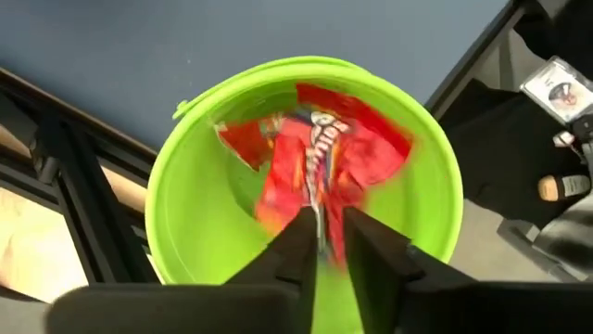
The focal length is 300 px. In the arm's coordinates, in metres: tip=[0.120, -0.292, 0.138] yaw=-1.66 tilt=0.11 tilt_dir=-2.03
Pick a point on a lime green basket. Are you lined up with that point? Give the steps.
Lime green basket: pixel (209, 219)
Where the gripper would land: (293, 126)
Offset right in the picture ≈ -0.055 m
Offset up in the picture ≈ -0.032 m
Picture right, in the arm's axes = (cos(yaw), sin(yaw)) = (cos(-1.66), sin(-1.66)) = (-0.089, -0.996)
Picture up, in the arm's axes = (-sin(yaw), cos(yaw)) = (0.996, -0.089)
Move = offset right * picture right + offset up * picture up = -0.055 * (-0.089, -0.996) + (-0.032) * (0.996, -0.089) = (-0.027, 0.058) m
Target = tip + move = (0.120, -0.292) + (-0.027, 0.058) = (0.093, -0.234) m
Distance to move = sqrt((-0.027)^2 + 0.058^2) = 0.064 m
Lined up (within 0.02 m)? 0.064 >= 0.02, so no
